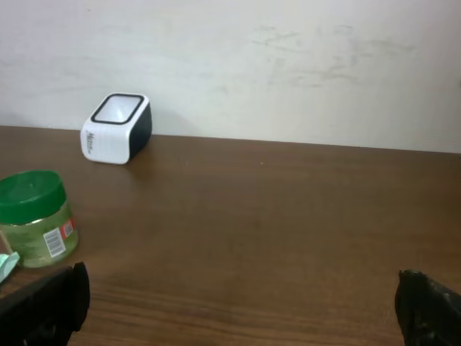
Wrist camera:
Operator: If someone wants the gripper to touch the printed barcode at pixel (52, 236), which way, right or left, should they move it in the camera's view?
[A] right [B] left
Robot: B
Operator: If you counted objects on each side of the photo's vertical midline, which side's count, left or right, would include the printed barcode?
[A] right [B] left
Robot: B
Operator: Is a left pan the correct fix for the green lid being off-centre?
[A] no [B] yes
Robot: B
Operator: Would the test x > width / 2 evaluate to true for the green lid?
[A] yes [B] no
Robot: B
